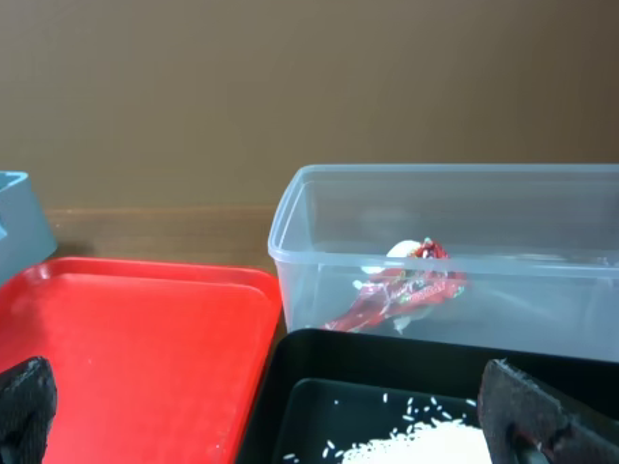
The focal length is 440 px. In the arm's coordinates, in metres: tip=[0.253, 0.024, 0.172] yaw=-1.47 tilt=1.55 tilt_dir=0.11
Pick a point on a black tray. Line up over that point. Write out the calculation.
Black tray: pixel (344, 377)
Going straight down, the gripper lands: below the picture
Gap right in the picture ≈ 0.044 m
Gap up in the picture ≈ 0.174 m
Picture right, in the arm's axes = (cos(yaw), sin(yaw)) = (cos(-1.47), sin(-1.47)) = (0.101, -0.995)
Picture up, in the arm's axes = (-sin(yaw), cos(yaw)) = (0.995, 0.101)
Move = gap right · picture right + gap up · picture up = 0.044 · (0.101, -0.995) + 0.174 · (0.995, 0.101) = (0.178, -0.026) m
Target = tip + move = (0.253, 0.024) + (0.178, -0.026) = (0.431, -0.002) m
Distance to move = √(0.178² + (-0.026)²) = 0.180 m
Lined up before moving (within 0.02 m)? 0.180 ≥ 0.02, so no
